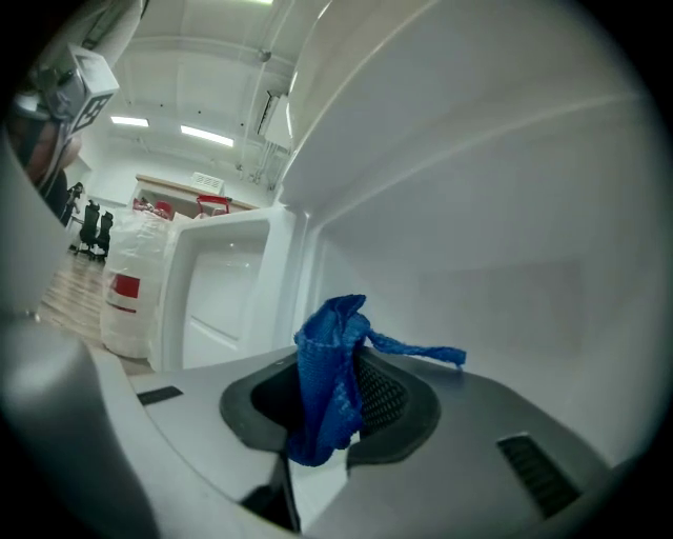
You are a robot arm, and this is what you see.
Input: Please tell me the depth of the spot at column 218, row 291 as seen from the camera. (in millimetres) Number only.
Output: 213
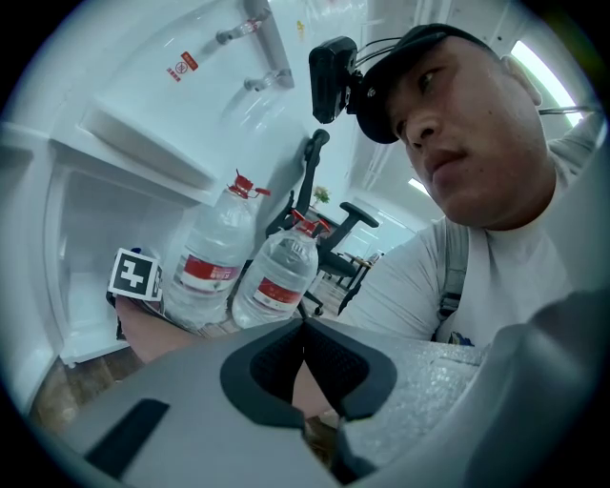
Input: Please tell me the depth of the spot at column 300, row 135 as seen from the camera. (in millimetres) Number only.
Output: 874
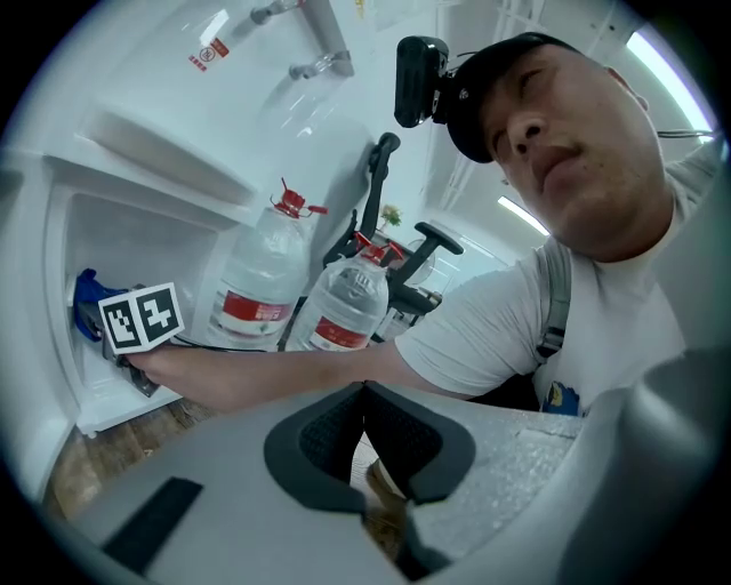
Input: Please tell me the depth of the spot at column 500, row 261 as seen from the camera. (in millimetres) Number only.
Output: 3729
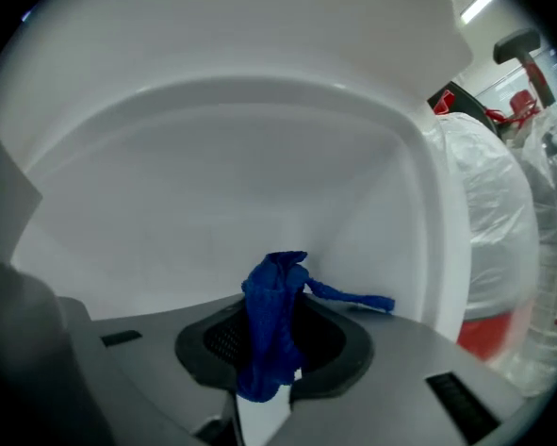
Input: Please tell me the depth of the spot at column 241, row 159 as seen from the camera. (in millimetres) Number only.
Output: 168
